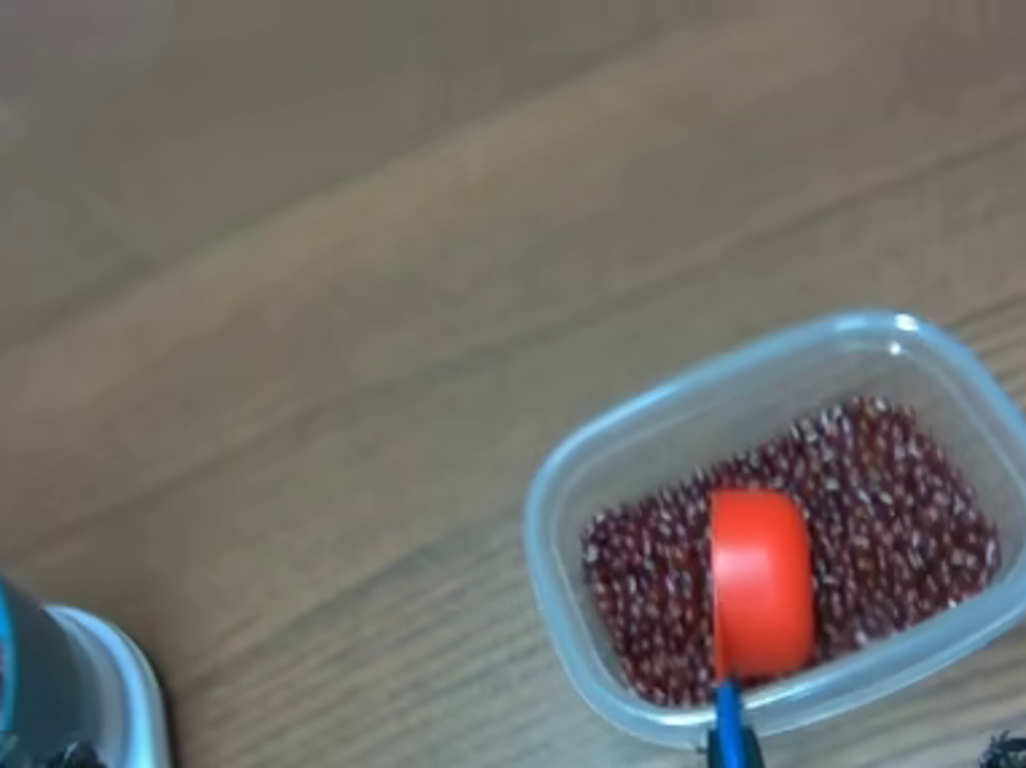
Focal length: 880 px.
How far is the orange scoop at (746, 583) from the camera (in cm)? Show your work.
Real size ≈ 3.0 cm
Endpoints: (712, 585), (809, 582)
Apparent size = sqrt((809 - 712)^2 + (585 - 582)^2) = 97 px
Depth = focal length * real size / apparent size = 880 * 3.0 / 97 = 27.2 cm
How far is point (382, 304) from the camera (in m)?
0.461
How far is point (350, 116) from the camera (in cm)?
48.2
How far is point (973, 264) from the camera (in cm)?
37.9
